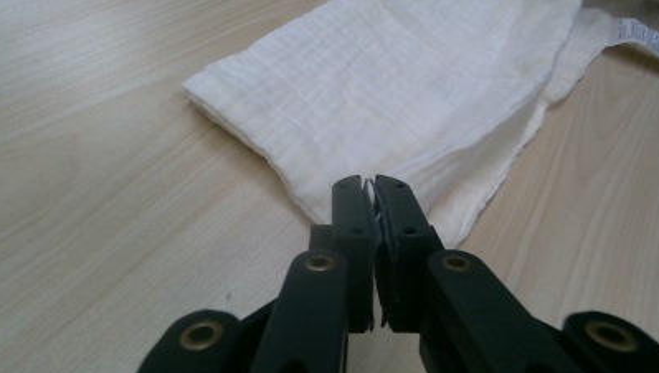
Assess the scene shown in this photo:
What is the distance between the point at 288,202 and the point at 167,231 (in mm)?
44

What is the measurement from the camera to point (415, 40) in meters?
0.201

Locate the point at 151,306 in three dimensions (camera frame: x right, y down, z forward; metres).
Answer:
(-0.057, 0.038, 0.115)

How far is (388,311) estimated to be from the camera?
0.268 feet

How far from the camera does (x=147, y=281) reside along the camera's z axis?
0.119 metres

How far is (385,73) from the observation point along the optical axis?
0.598 feet

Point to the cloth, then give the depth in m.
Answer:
(397, 84), 0.179 m

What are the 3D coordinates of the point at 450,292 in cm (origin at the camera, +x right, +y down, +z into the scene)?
(2.1, 1.8, 6.2)

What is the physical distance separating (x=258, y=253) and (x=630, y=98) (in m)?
0.250

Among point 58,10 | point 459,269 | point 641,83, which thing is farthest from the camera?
point 641,83

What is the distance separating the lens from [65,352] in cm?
10.4

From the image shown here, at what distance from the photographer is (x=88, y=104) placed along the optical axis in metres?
0.154

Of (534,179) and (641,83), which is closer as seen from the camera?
(534,179)

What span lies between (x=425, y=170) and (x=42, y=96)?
162mm

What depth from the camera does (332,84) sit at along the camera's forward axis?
0.558 feet

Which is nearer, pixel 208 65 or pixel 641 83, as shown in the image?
pixel 208 65

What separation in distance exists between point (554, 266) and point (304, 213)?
0.106 metres

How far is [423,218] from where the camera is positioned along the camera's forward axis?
0.272 feet
